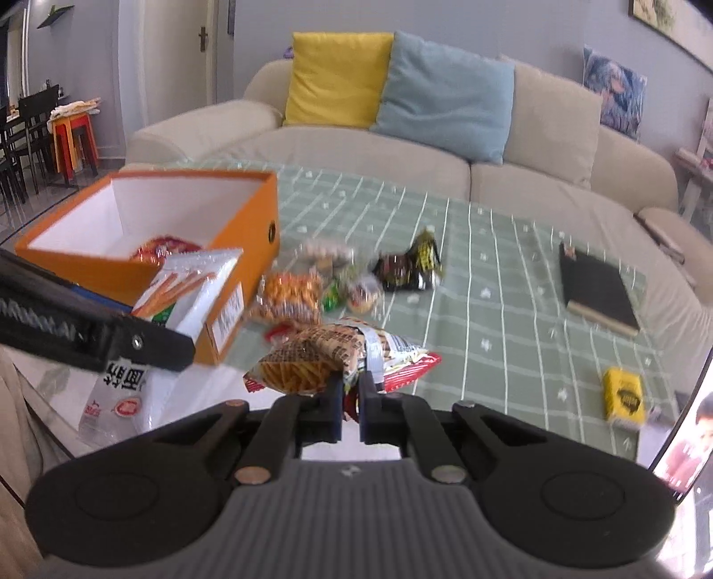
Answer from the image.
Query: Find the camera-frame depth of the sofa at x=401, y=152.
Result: 864 mm.
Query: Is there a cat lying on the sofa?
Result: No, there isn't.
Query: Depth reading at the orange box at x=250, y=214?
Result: 326 mm.
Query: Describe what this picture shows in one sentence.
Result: A black gripper holds a packaged snack above a table with a green patterned cloth, where more snack packets sit near an open box, with a light-coloured sofa and cushions behind.
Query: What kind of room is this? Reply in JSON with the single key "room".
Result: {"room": "living room"}
